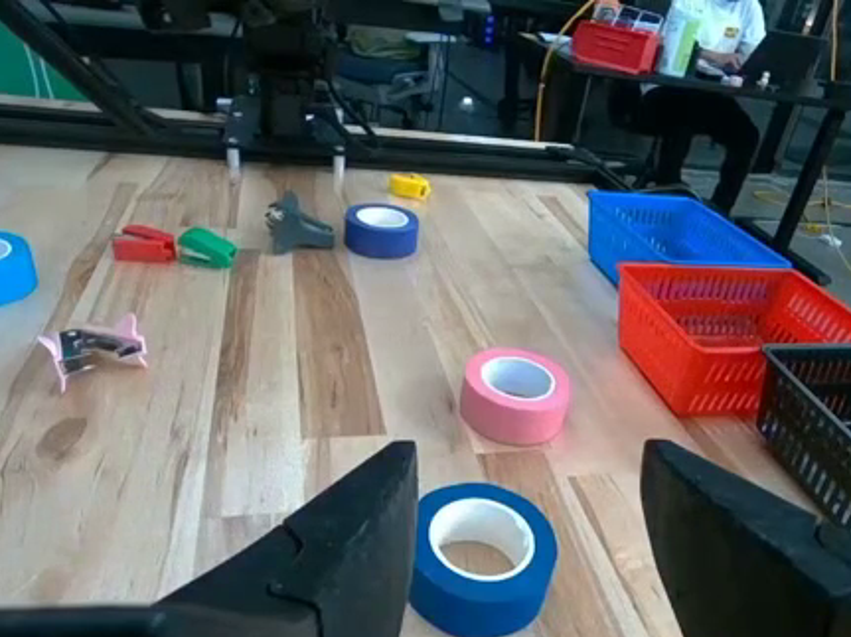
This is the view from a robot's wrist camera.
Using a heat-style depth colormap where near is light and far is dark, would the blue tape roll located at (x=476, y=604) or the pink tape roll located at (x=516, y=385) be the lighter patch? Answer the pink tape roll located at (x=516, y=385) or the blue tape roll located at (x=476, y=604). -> The blue tape roll
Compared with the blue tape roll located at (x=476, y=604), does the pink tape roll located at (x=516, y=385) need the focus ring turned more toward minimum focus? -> No
